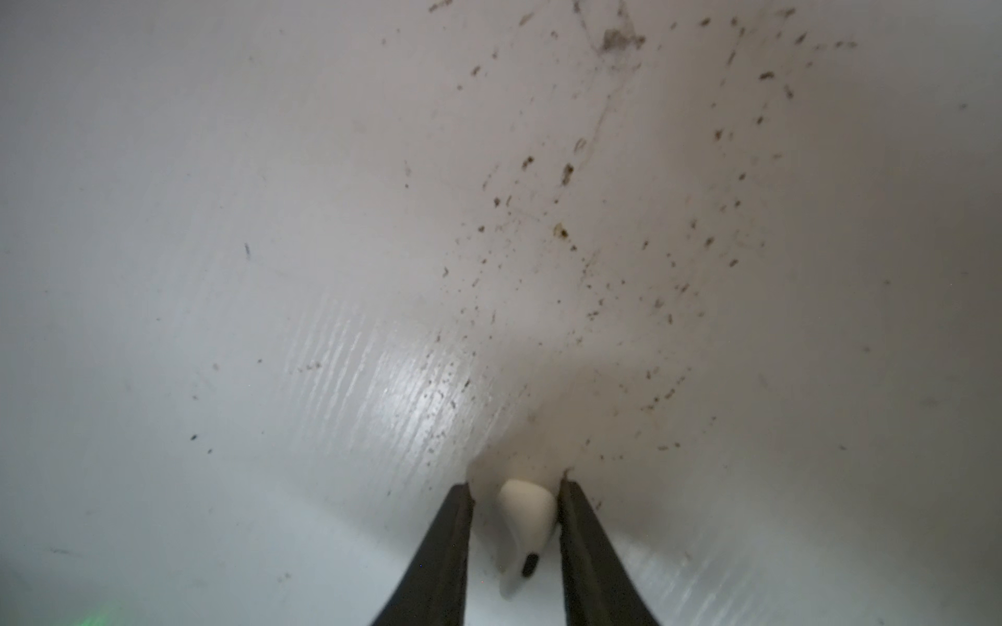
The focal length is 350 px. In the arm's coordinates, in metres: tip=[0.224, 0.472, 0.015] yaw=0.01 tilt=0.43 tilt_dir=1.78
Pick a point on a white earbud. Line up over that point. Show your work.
White earbud: at (526, 503)
Spot straight below the gripper: (509, 504)
Offset right in the image ≈ 0.005 m
Offset up in the image ≈ 0.002 m
Image right, in the arm's axes = (cos(yaw), sin(yaw)) = (cos(0.01), sin(0.01)) = (1.000, 0.010)
Image up, in the arm's axes = (-sin(yaw), cos(yaw)) = (-0.010, 1.000)
Move = offset right × image right + offset up × image up = 0.005 × (1.000, 0.010) + 0.002 × (-0.010, 1.000) = (0.005, 0.002) m
New position = tip + move = (0.224, 0.472) + (0.005, 0.002) = (0.229, 0.474) m
Distance to move = √(0.005² + 0.002²) = 0.005 m
Lined up to begin with (within 0.02 m)? 0.005 < 0.02, so yes
